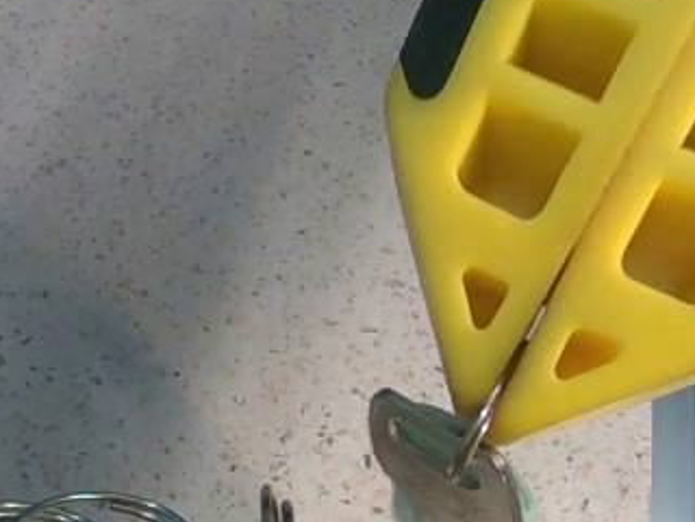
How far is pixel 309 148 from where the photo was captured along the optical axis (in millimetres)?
376

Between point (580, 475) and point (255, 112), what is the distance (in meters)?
0.208

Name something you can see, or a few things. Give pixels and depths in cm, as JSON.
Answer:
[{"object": "silvery key", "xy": [439, 473], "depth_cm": 10.3}]

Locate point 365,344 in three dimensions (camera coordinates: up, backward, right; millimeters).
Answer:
(-31, -312, 6)

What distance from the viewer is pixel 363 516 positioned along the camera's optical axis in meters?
0.267

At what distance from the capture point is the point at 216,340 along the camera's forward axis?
302 millimetres

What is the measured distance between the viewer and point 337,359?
30.5cm

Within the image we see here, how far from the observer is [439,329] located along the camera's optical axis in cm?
9.3

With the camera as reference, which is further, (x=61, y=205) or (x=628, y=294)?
(x=61, y=205)

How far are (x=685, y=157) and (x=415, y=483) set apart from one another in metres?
0.051

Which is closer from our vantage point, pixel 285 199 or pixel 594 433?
pixel 594 433

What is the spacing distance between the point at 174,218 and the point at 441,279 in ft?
0.844

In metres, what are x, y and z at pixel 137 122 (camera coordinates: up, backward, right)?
(0.060, -0.368, -0.091)

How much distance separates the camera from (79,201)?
1.092ft

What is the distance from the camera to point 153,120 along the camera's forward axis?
0.370 m

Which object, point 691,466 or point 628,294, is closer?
point 628,294

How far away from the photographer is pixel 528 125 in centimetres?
9.0

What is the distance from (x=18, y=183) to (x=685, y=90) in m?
0.298
